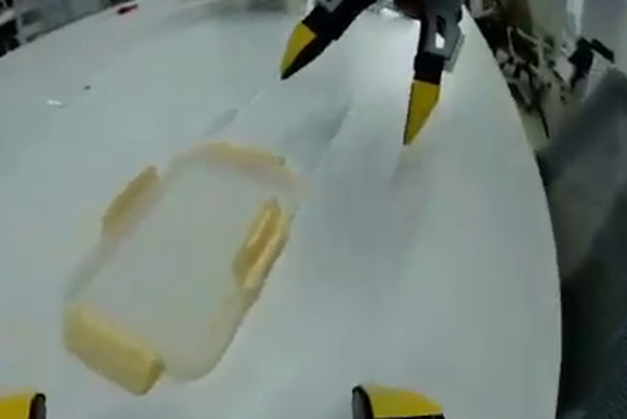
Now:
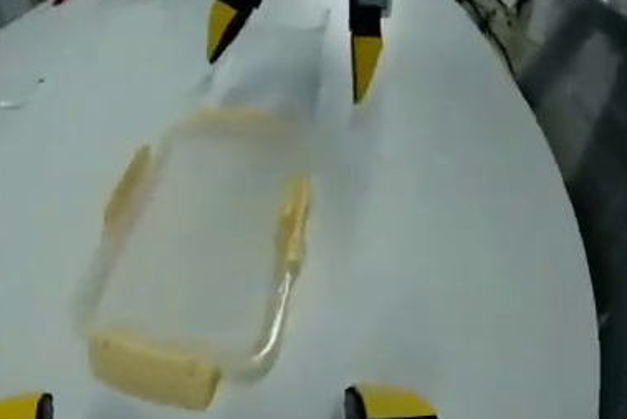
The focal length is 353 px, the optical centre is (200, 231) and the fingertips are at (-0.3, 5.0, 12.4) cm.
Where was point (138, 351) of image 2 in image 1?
[103, 333]
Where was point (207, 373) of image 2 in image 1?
[149, 363]
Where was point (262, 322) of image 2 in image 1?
[207, 333]
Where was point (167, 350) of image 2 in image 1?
[126, 337]
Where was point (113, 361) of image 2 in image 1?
[81, 338]
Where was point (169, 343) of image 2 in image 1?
[128, 332]
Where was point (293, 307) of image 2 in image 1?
[240, 326]
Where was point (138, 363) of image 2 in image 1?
[99, 343]
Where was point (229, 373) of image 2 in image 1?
[172, 368]
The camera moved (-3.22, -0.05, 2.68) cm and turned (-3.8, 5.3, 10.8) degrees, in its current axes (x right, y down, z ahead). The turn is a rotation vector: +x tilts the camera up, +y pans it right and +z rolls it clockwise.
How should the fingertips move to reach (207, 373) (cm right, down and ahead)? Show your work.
Same point in image 1: (149, 363)
Lens distortion: small
With the camera's turn undone = (149, 363) rotated by (3.8, -5.3, -10.8) degrees = (140, 349)
Parallax in x = 140 - 207 = -67 px
Pixels from centre = 140 - 200 = -60 px
Depth = (focal length * move right - pixels from centre * move ahead) / parallax = (353 * (-3.22) - (-60) * 2.68) / (-67) = (-1136.66 - (-160.8)) / (-67) = -975.86 / (-67) = 14.6 cm
Right of the camera: about 0.3 cm
Down from the camera: about 6.2 cm
From the fingertips = (right, down, depth) - fingertips = (0.3, 6.2, 14.6) - (-0.3, 5.0, 12.4) = (0.6, 1.2, 2.2) cm
Is that point where the fingertips would close? no
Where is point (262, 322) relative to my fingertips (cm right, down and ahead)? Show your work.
Same point in image 1: (207, 333)
Lens distortion: small
With the camera's turn undone = (207, 333) rotated by (3.8, -5.3, -10.8) degrees = (191, 308)
Parallax in x = 191 - 262 = -71 px
Pixels from centre = 191 - 200 = -9 px
Depth = (focal length * move right - pixels from centre * move ahead) / parallax = (353 * (-3.22) - (-9) * 2.68) / (-71) = (-1136.66 - (-24.12)) / (-71) = -1112.54 / (-71) = 15.7 cm
Right of the camera: about 2.9 cm
Down from the camera: about 4.2 cm
From the fingertips = (right, down, depth) - fingertips = (2.9, 4.2, 15.7) - (-0.3, 5.0, 12.4) = (3.2, -0.8, 3.3) cm
Is that point where the fingertips would close? no
